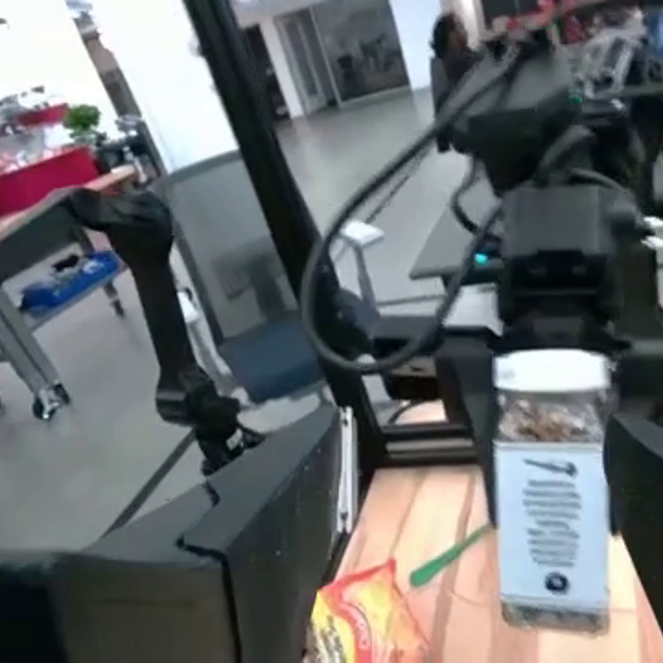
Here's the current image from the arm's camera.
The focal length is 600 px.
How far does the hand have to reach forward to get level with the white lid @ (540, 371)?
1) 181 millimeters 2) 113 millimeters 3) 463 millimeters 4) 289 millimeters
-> 2)
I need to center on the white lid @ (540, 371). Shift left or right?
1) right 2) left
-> 1)
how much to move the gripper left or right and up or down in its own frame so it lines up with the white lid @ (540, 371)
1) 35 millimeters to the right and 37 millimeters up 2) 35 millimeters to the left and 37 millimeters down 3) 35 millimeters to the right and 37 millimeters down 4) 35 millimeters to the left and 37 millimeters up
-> 3)
